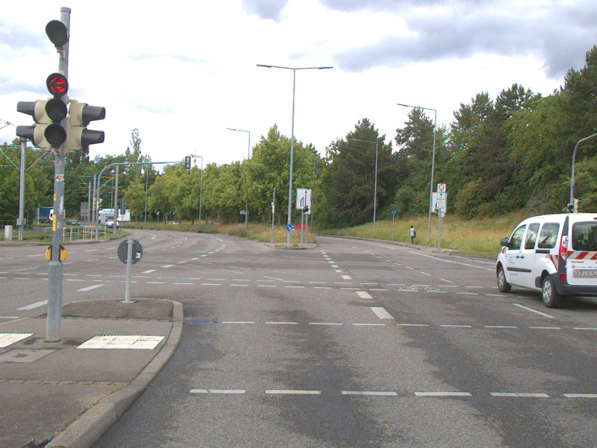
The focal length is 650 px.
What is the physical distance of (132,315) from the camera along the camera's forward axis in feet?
33.8

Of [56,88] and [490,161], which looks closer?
[56,88]

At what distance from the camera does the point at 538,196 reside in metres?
63.5

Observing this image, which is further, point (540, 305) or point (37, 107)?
point (540, 305)

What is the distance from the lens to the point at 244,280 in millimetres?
17886

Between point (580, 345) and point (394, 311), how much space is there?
376cm

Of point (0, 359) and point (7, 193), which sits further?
point (7, 193)

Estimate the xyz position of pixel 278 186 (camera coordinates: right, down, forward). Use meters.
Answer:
(-1.85, -3.34, 60.90)

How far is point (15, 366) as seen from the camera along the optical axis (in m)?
6.82

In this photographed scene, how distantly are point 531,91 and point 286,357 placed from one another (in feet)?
221

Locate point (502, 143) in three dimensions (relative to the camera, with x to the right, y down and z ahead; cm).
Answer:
(2245, -836, 7094)

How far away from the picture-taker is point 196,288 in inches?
604

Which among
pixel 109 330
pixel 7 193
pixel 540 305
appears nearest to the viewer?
pixel 109 330

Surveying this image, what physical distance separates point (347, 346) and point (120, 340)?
2.84 meters

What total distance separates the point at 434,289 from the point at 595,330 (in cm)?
659

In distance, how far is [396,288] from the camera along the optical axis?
1612 centimetres

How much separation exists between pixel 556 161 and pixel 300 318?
52.2 m

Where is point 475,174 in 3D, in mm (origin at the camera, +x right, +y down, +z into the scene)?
(19662, -5228, 72093)

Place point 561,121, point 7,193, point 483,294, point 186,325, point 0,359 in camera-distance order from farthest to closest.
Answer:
point 7,193 → point 561,121 → point 483,294 → point 186,325 → point 0,359

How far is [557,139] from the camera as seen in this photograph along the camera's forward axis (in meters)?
53.2

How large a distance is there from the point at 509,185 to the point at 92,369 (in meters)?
67.1

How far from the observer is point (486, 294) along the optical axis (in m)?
14.9

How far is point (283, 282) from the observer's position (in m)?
17.4
